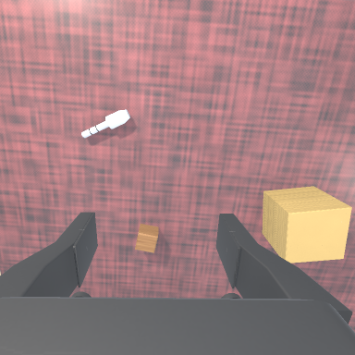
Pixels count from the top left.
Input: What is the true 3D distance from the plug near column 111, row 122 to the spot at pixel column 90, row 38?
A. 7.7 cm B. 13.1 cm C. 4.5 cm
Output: A
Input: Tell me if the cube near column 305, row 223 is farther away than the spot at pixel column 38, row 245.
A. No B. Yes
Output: A
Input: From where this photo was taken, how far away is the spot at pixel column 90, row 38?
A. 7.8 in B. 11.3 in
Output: A
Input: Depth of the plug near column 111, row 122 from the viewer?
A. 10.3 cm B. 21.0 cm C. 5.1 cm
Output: B
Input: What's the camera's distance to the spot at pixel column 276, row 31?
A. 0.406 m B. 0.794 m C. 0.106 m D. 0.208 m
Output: D
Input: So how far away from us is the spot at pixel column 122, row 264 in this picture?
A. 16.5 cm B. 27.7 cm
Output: B
